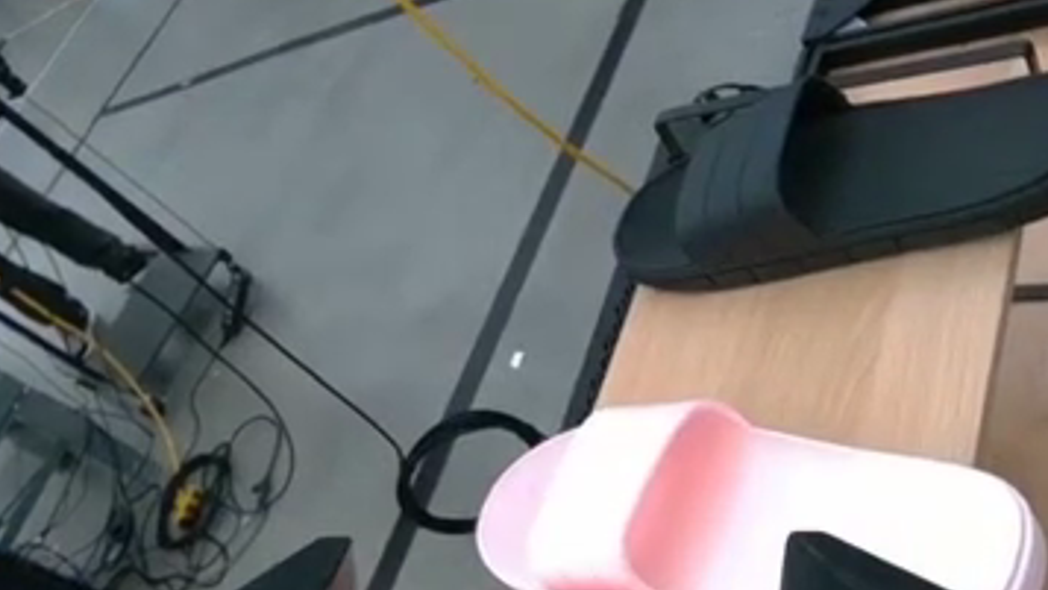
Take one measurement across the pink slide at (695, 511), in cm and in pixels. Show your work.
Physical span ≈ 24.2 cm
Opposite edges: (503, 474), (1045, 580)
Apparent span = √((1045 - 503)² + (580 - 474)²) = 552 px
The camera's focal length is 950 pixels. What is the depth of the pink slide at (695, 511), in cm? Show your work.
Depth = focal length × physical span / apparent span = 950 × 24.2 / 552 = 41.6 cm
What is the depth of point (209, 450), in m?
2.647
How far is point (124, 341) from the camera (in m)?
3.068
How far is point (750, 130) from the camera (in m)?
0.502
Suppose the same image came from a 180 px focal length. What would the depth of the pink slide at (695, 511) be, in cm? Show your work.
Depth = focal length × physical span / apparent span = 180 × 24.2 / 552 = 7.9 cm
